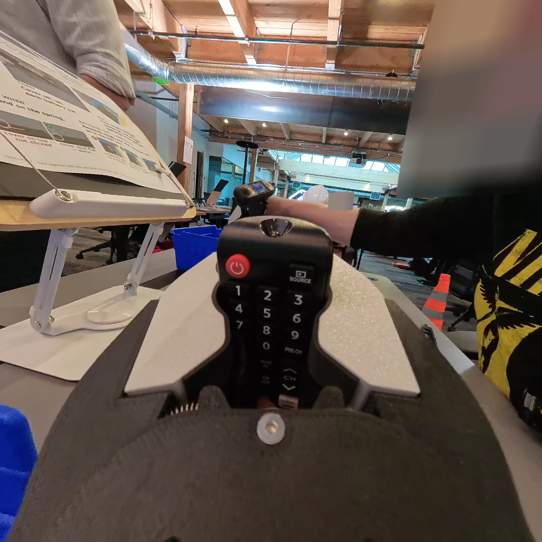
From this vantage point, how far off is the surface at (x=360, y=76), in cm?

Depth: 318.1 cm.

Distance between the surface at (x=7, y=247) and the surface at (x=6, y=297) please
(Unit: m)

It's about 1.115 m.

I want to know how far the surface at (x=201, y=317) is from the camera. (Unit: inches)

3.2 in or so.

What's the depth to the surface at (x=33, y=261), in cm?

Approximately 145.9 cm.

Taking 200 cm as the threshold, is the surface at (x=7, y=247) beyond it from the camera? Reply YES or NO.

NO

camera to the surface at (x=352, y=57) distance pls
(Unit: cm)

Roughly 342.3 cm.

